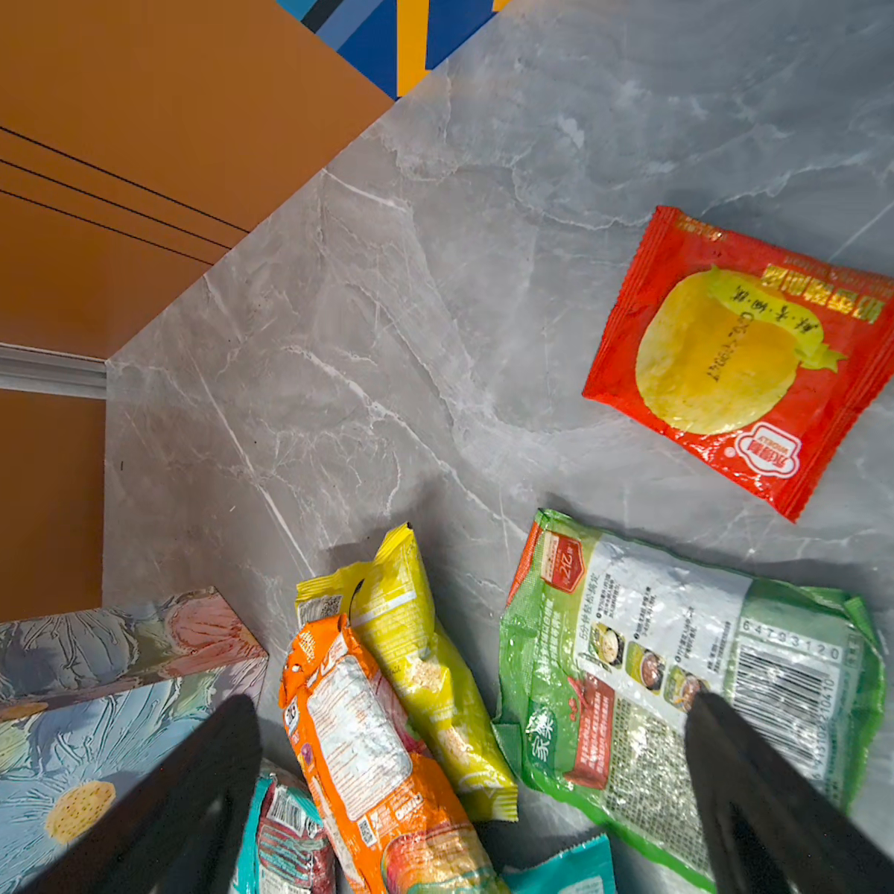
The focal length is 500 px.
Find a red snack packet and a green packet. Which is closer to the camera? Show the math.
Red snack packet: pixel (758, 343), depth ≈ 19.0 cm
Green packet: pixel (633, 628), depth ≈ 21.2 cm
Comparison: 19.0 < 21.2
Answer: red snack packet
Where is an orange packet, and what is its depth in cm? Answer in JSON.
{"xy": [395, 821], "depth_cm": 23.8}
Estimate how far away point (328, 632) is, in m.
0.271
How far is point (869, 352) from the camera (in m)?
0.172
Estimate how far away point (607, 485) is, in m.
0.238
